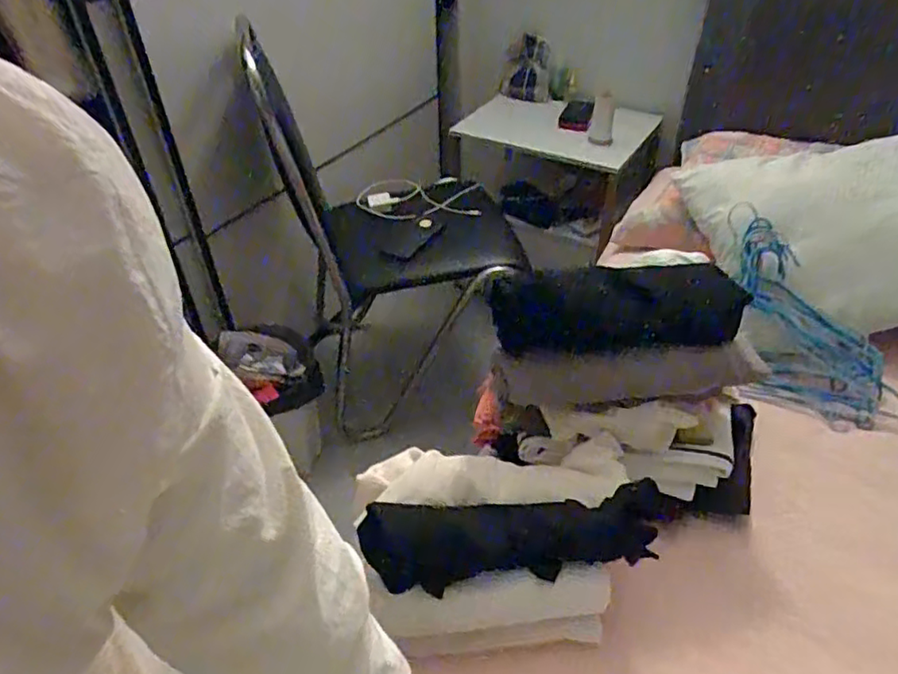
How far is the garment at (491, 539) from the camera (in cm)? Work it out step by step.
Endpoints: (364, 554), (658, 529)
True size ≈ 31.1 cm
Size in the image = √((658 − 364)² + (554 − 529)²) = 295 px
Focal length ≈ 640 px
Depth = focal length × true size / size in the image = 640 × 31.1 / 295 = 67.5 cm
